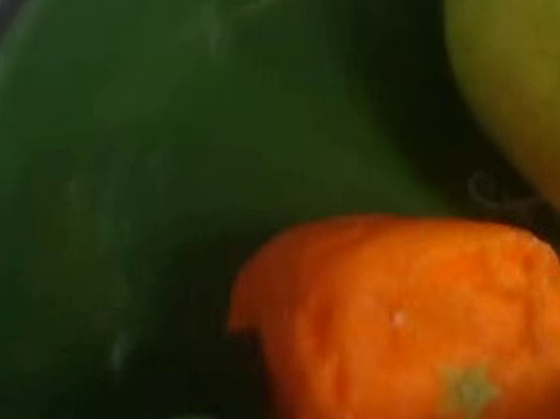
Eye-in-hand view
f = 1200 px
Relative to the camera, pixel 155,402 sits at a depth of 21.6 cm.
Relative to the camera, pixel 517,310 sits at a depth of 16.9 cm.
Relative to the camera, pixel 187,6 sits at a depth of 22.0 cm.
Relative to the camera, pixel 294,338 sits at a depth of 16.6 cm.
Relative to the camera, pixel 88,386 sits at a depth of 21.1 cm.
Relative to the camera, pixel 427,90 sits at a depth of 23.6 cm.
